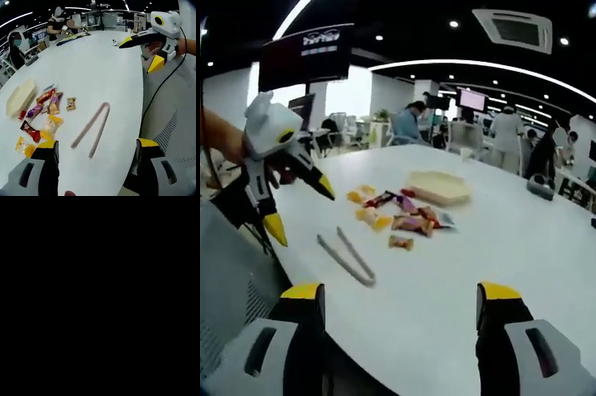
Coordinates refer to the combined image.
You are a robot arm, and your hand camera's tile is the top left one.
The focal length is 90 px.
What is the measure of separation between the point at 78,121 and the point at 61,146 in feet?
0.26

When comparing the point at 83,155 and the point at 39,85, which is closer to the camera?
the point at 83,155

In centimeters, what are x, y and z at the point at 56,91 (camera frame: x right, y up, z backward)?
(-15.6, 2.6, -29.6)

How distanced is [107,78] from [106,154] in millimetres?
246

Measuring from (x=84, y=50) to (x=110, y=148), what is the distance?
59.5 centimetres

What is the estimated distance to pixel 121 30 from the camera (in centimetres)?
359.1

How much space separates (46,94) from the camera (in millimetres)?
271

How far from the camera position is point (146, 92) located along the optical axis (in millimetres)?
264

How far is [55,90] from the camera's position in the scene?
297 millimetres

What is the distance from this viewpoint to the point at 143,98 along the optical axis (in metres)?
0.25

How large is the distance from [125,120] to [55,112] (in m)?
0.20

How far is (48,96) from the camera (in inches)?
10.59

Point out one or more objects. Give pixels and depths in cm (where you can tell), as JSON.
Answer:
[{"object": "grey mesh chair", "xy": [183, 122]}, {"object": "white table", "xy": [97, 73], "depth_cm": 33.8}, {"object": "shallow beige container", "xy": [18, 98]}]

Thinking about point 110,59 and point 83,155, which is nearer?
point 83,155

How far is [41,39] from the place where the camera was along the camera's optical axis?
10.445 ft

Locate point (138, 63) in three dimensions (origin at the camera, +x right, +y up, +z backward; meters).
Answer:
(0.206, 0.178, -0.380)

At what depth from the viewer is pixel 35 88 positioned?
0.33m

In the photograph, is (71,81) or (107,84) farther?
(71,81)
